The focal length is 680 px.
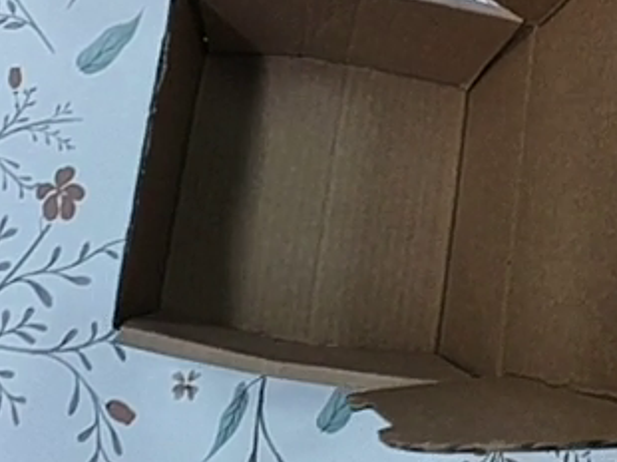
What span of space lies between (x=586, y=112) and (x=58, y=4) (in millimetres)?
195

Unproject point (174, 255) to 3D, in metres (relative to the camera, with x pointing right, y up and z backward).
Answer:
(-0.046, -0.008, -0.228)

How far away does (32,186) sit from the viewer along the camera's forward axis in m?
0.233

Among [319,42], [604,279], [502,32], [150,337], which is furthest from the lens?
[319,42]

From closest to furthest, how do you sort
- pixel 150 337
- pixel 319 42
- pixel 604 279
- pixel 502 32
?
1. pixel 604 279
2. pixel 150 337
3. pixel 502 32
4. pixel 319 42

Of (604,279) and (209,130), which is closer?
(604,279)

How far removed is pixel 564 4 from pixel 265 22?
0.315 feet

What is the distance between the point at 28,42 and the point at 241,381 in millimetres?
149

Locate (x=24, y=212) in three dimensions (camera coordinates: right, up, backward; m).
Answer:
(-0.103, 0.007, -0.232)

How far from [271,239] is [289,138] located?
3.6 centimetres

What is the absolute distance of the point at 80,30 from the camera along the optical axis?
0.239 metres

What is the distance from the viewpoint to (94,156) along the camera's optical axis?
0.236 meters

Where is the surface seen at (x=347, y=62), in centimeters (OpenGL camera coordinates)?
(1.3, 5.9, -23.5)

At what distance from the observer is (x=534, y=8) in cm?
16.1

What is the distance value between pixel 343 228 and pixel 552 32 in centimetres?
9.9

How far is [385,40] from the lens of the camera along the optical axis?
21.4 centimetres

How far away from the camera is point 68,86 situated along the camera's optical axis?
237 mm

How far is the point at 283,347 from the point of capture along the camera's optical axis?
196 mm

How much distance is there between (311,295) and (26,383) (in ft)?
0.354

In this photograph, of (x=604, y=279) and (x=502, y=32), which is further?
(x=502, y=32)

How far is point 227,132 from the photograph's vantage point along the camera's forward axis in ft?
0.766

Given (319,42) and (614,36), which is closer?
(614,36)

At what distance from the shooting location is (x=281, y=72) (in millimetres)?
236
